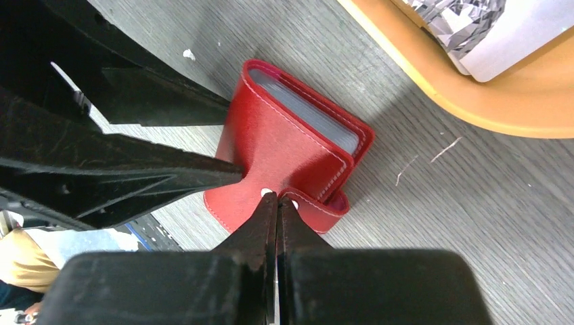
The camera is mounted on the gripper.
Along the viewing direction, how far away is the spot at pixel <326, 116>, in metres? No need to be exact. Around 0.14 m.
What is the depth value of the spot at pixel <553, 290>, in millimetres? Looks like 132 mm.
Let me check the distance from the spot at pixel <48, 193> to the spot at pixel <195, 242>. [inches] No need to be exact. Estimated: 7 in.
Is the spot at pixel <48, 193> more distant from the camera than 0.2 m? nope
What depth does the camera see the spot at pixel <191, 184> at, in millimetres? 153 mm from the camera.
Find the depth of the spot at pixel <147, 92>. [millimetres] Estimated at 148 mm.
